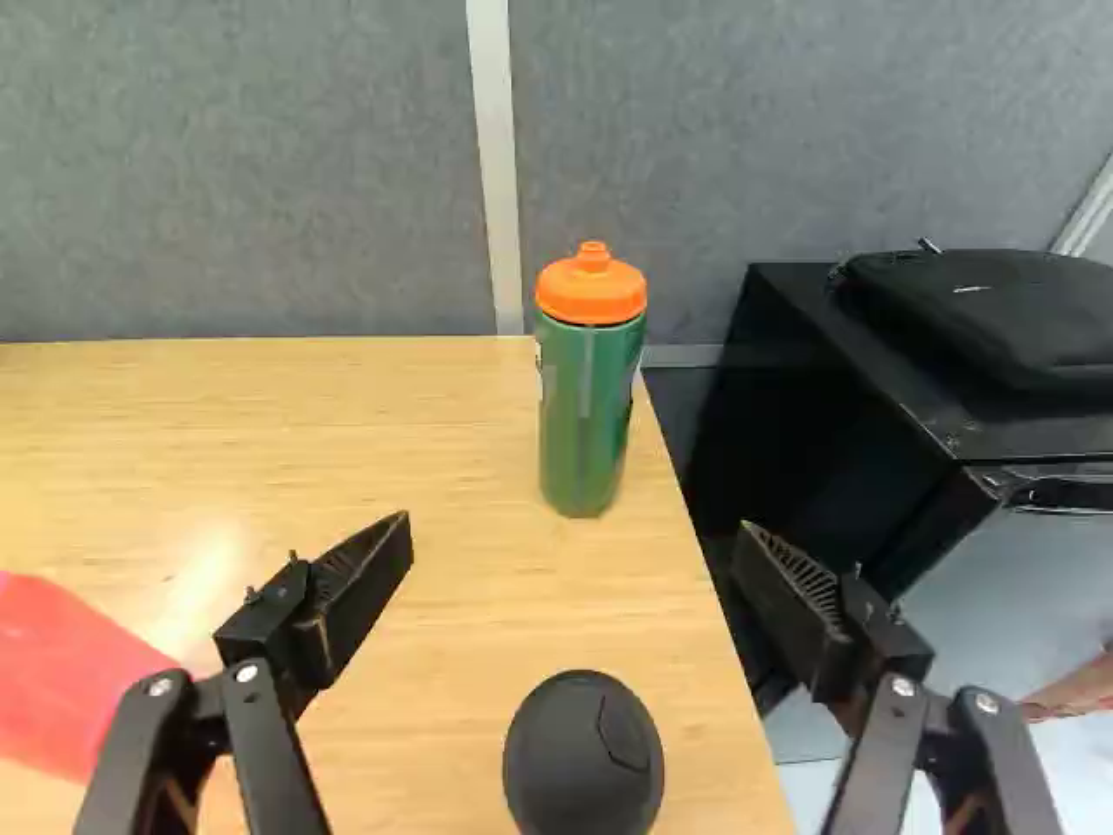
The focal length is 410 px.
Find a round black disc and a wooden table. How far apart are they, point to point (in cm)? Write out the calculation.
Round black disc: at (586, 759), depth ≈ 23.7 cm
Wooden table: at (400, 420), depth ≈ 47.1 cm
Offset in the image plane ≈ 28.9 cm
Depth offset = 47.1 - 23.7 = 23.4 cm
Total distance = sqrt(offset in the image plane^2 + depth offset^2) = sqrt(28.9^2 + 23.4^2) = 37.2 cm
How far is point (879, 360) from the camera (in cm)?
39.6
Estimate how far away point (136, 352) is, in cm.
55.4
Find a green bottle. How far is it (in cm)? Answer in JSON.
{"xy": [590, 397], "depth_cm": 28.3}
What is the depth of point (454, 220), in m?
0.542
